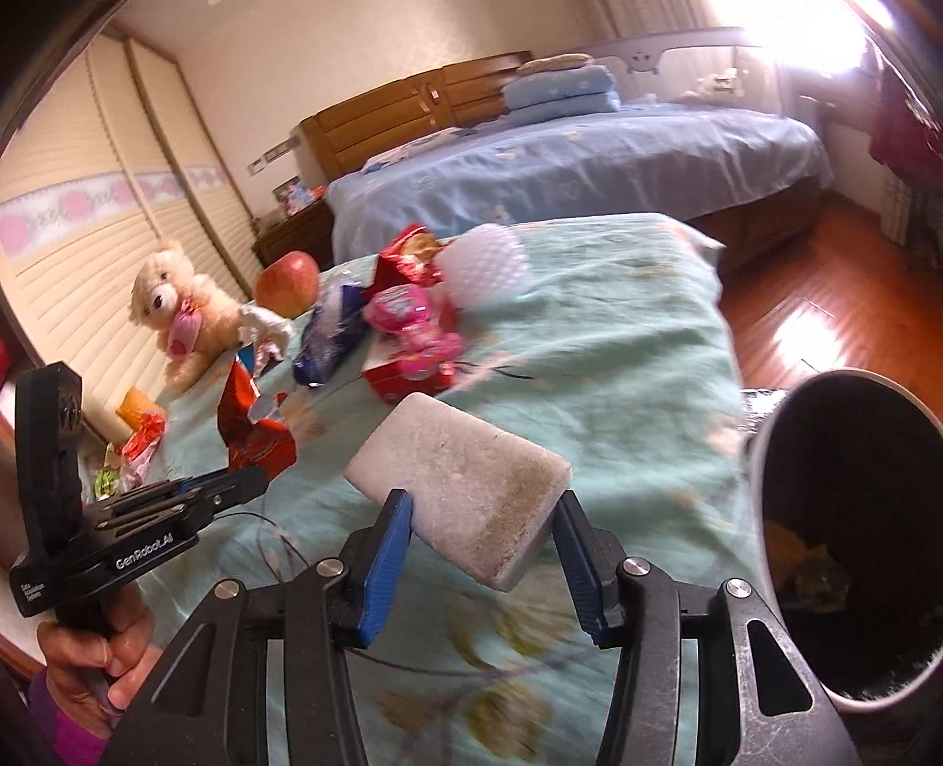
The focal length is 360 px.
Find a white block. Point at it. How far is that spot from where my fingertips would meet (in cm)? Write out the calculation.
Where the fingertips would meet: at (481, 504), depth ≈ 12.9 cm
White block: at (486, 490), depth ≈ 11.2 cm
Ahead = object depth - fingertip depth = 11.2 - 12.9 = -1.7 cm
Right of the fingertips ≈ 0.1 cm
Down from the fingertips ≈ -1.0 cm
Total distance = √(ahead² + right² + down²) = √((-1.7)² + 0.1² + (-1.0)²) = 2.0 cm
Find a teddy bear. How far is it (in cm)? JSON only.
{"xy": [194, 317], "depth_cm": 38.2}
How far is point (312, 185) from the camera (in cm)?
190.9
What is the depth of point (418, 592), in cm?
13.5
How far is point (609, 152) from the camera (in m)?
0.516
